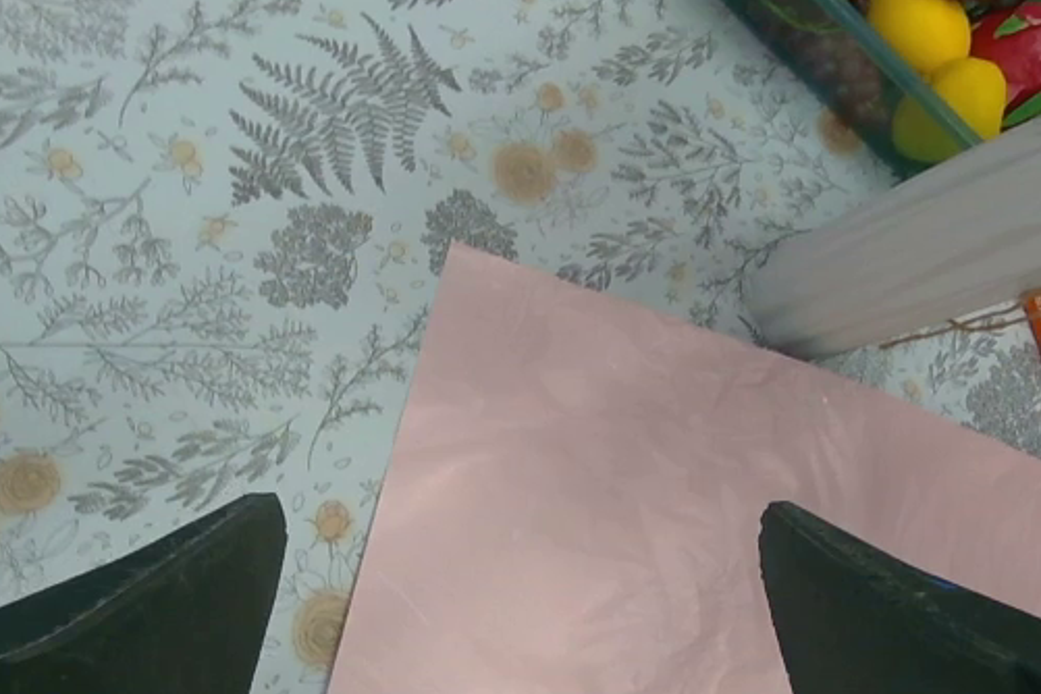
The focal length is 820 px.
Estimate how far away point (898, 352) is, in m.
0.589
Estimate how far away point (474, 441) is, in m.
0.461
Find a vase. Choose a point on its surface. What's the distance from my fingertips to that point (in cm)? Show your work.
Where the fingertips would meet: at (518, 515), depth: about 14.9 cm
Vase: at (983, 231), depth: about 38.6 cm
Forward = object depth - fingertip depth = 38.6 - 14.9 = 23.7 cm
Right of the fingertips: about 22.0 cm
Down from the fingertips: about -10.6 cm
Distance = sqrt(forward^2 + right^2 + down^2) = sqrt(23.7^2 + 22.0^2 + (-10.6)^2) = 34.0 cm
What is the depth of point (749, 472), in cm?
52.3
